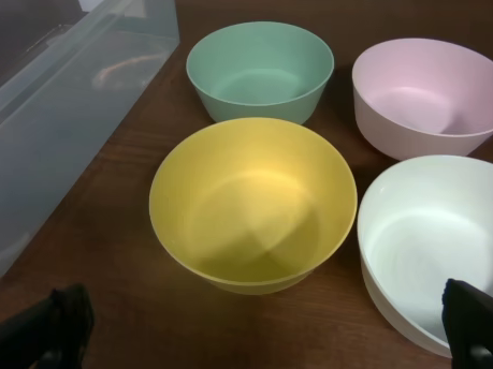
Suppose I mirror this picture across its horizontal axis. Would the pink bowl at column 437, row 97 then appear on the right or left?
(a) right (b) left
(a) right
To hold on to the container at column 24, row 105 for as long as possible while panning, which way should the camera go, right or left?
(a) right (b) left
(b) left
